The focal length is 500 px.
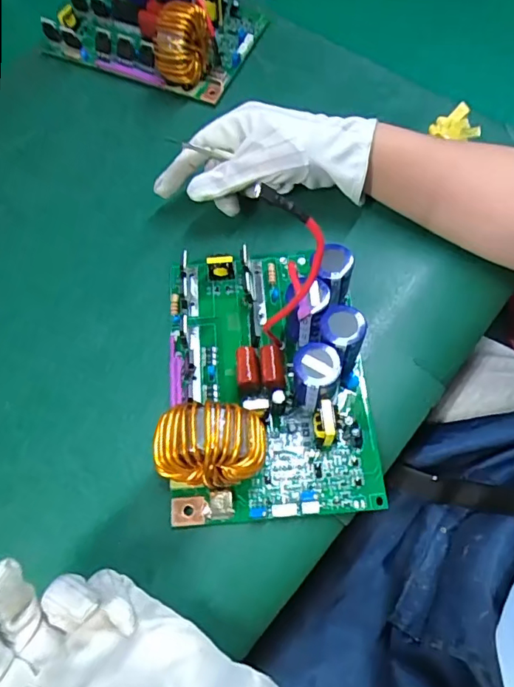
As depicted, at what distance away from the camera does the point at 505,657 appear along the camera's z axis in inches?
11.18

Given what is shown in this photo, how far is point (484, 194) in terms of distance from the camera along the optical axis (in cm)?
36.5

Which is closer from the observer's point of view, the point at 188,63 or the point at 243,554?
the point at 243,554

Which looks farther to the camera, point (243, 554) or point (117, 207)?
point (117, 207)

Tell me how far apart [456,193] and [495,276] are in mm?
80

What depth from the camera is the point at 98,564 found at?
31.3cm

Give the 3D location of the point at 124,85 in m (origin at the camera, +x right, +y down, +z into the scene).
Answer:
(-0.128, -0.250, 0.479)

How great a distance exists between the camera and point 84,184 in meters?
0.44

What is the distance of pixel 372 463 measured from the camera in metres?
0.33

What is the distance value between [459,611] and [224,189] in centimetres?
34.7

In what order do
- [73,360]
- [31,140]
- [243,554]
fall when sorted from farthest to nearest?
[31,140], [73,360], [243,554]

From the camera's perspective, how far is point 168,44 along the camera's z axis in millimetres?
424

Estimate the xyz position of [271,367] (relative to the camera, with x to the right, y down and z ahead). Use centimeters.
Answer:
(1.0, 1.5, 33.3)

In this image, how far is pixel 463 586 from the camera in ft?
1.18

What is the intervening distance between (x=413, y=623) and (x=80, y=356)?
0.32 m

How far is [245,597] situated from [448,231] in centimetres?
30.2

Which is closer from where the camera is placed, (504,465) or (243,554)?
(243,554)

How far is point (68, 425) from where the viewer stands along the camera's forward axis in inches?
13.92

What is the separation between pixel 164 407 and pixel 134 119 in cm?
28.3

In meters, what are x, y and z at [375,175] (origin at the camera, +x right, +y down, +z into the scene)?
(0.093, -0.132, 0.386)

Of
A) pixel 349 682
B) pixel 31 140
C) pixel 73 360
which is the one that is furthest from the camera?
pixel 31 140

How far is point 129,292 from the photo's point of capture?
0.40 m

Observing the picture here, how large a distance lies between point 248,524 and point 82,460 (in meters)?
0.12
